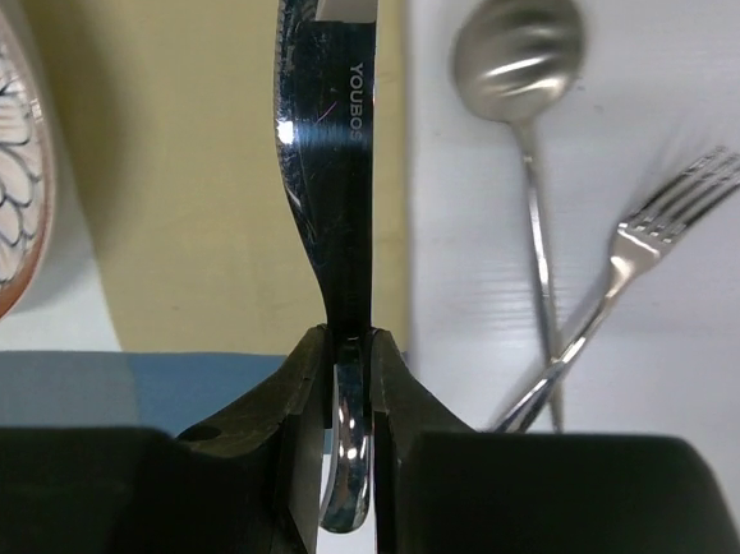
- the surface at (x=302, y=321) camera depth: 245 millimetres
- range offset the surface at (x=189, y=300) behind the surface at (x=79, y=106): 33 millimetres
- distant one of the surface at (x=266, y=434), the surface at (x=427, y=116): the surface at (x=427, y=116)
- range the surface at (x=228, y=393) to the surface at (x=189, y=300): 56 millimetres
